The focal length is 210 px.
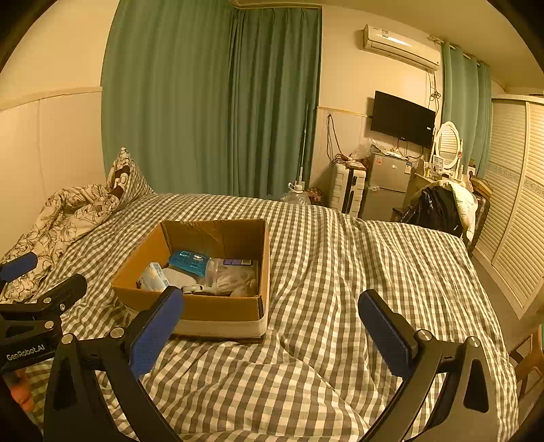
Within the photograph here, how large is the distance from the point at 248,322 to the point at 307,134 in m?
2.010

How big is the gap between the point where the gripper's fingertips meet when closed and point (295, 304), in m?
0.222

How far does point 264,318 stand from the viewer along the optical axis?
0.243 m

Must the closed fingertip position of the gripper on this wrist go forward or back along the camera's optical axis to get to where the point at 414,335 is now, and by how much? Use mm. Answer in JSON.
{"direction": "back", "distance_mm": 67}

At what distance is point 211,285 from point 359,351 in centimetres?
24.7

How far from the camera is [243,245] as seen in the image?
1.277 feet

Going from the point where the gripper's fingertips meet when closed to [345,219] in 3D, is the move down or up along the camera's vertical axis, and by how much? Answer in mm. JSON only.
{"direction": "up", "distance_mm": 72}

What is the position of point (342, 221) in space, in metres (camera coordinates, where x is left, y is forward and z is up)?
(-0.205, 0.579, 0.029)

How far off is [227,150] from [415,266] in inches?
79.30

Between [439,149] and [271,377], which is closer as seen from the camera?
[271,377]

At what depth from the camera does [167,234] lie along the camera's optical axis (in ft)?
1.219

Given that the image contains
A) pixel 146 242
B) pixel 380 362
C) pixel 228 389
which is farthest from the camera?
pixel 146 242

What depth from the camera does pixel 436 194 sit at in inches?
37.11

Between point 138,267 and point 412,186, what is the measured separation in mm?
2140

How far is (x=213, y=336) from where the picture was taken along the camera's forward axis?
0.254 meters

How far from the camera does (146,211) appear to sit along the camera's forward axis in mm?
558

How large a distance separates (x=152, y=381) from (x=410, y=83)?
267.7cm

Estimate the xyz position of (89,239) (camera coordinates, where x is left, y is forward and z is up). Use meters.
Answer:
(0.469, 0.400, -0.018)

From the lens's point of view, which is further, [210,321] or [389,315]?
[210,321]

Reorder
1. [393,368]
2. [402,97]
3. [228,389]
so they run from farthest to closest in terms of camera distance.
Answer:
[402,97]
[228,389]
[393,368]

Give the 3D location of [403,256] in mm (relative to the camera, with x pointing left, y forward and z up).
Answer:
(-328, 446, -60)

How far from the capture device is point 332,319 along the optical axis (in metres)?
0.307

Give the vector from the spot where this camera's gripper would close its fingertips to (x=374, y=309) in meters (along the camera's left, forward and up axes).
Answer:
(-0.048, -0.042, 0.000)

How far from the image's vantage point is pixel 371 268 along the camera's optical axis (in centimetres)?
41.1

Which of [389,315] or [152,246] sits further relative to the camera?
[152,246]

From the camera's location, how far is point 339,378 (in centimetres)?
22.2

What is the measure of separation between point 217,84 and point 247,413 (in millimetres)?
2264
